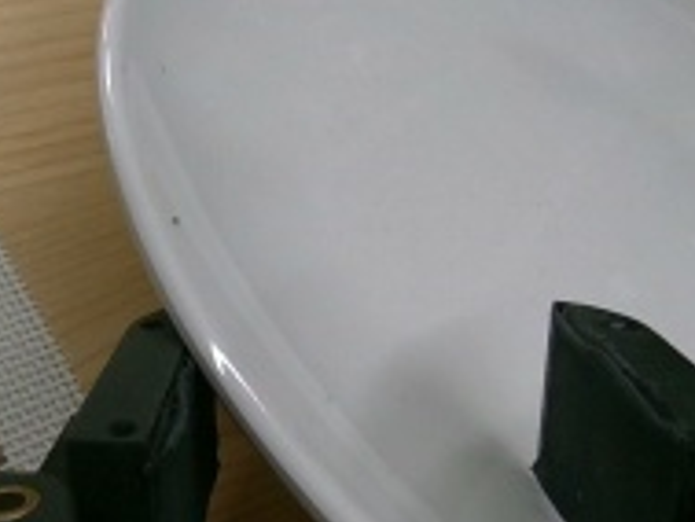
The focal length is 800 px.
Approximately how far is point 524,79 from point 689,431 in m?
0.146

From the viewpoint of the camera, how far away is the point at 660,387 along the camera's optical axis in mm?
79

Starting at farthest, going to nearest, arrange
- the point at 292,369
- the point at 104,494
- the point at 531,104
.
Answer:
1. the point at 531,104
2. the point at 292,369
3. the point at 104,494

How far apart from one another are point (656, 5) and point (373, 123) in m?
0.110

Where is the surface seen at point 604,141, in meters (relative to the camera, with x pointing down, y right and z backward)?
(-0.030, 0.064, -0.207)

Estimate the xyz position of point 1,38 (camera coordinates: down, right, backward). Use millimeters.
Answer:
(-46, -72, -167)

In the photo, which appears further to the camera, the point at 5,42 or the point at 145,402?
the point at 5,42

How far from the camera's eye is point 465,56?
197mm

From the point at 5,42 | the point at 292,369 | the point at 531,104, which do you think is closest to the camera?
the point at 292,369

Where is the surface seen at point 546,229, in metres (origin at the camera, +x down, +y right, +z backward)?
(-0.007, 0.044, -0.179)

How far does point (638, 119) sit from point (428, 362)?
0.119 m

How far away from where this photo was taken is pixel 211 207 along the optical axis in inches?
4.68

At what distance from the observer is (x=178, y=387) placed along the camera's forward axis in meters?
0.080

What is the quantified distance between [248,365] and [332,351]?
2.9cm

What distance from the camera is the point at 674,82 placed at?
0.225 meters

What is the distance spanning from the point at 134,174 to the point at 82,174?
0.201 feet

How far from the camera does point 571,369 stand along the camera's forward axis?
0.093m

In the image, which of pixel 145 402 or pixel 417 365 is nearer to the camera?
pixel 145 402

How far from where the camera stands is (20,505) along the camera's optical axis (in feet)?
0.218

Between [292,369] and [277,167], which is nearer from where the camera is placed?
[292,369]

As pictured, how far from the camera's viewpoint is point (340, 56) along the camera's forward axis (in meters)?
0.174

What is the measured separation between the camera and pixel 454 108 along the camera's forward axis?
0.613 feet
